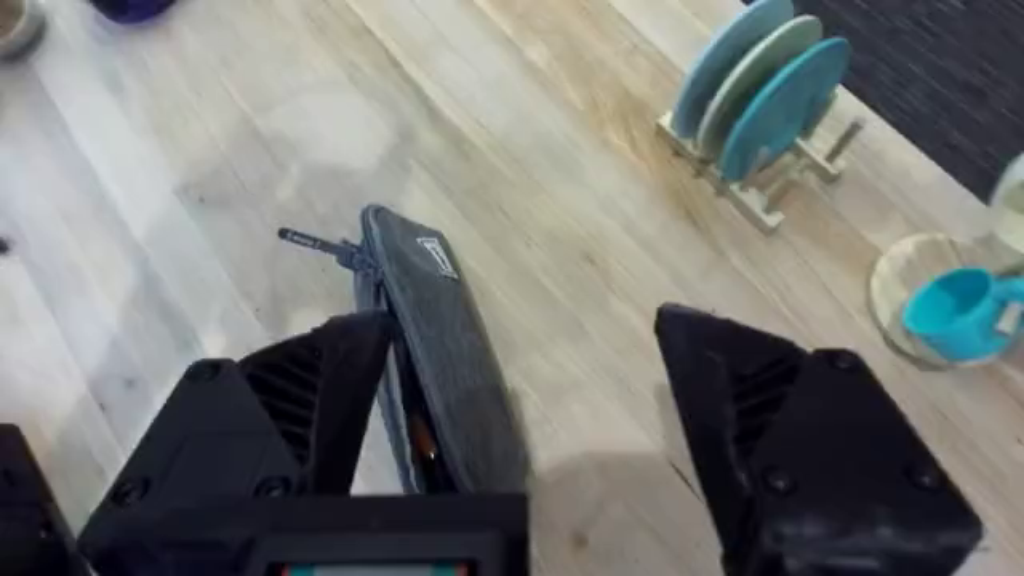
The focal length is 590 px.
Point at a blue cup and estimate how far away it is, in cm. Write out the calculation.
Position in the image: (962, 319)
Edges: (957, 362), (967, 268)
Size in pixels = √((967 − 957)² + (362 − 268)²) = 95 px
True size ≈ 6.0 cm
Distance = focal length × true size ÷ size in pixels = 590 × 6.0 ÷ 95 = 37.3 cm
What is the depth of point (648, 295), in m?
0.450
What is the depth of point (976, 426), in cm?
40.4
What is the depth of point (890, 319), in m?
0.421
